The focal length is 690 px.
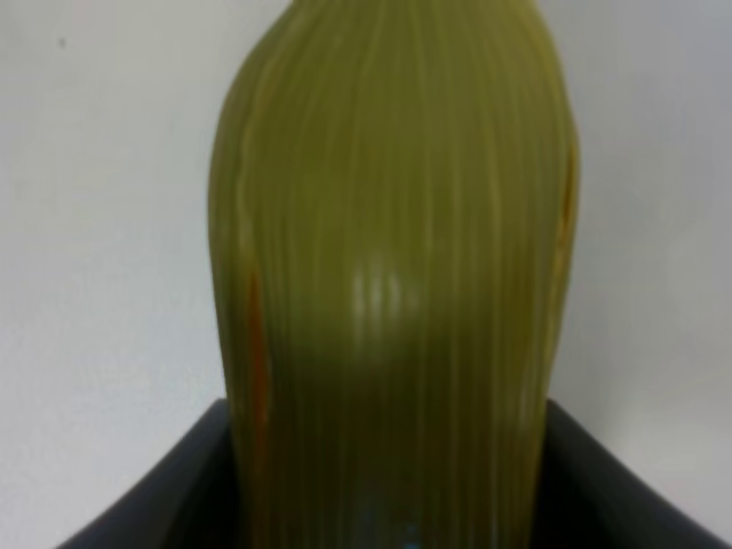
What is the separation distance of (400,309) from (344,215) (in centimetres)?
1.3

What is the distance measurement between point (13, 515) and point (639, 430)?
144 millimetres

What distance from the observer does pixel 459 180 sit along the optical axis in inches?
3.31

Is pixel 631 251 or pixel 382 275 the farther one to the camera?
pixel 631 251

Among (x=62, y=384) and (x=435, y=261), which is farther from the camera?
(x=62, y=384)

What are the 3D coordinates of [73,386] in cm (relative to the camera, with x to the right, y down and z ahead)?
(-6.7, 2.5, 16.0)

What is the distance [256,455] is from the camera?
93 millimetres

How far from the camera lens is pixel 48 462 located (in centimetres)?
16.3

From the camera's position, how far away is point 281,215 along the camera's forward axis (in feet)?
0.285

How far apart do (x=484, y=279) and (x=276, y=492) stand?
39 mm

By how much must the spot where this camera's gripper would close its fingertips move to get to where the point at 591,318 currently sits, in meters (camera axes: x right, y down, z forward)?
(0.045, -0.021, 0.029)

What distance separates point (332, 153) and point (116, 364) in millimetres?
97

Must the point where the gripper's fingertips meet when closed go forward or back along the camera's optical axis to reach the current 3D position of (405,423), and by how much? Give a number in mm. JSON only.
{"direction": "back", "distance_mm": 33}

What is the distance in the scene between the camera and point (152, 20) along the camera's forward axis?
0.474ft

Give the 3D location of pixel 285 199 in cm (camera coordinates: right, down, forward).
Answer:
(-1.0, -0.9, 8.7)

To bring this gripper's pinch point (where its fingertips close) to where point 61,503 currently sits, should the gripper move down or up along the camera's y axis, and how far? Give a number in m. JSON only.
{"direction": "down", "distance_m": 0.023}

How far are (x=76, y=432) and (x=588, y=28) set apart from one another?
14.1cm

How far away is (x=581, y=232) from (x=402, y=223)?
74 millimetres

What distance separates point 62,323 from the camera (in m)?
0.158

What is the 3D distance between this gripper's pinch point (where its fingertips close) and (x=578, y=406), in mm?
53

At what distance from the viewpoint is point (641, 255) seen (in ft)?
0.478

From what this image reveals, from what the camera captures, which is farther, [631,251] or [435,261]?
[631,251]

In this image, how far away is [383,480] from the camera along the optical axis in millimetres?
88

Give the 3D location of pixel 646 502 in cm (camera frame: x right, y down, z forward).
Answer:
(3.4, 2.7, 8.5)

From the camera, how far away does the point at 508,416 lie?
0.297ft
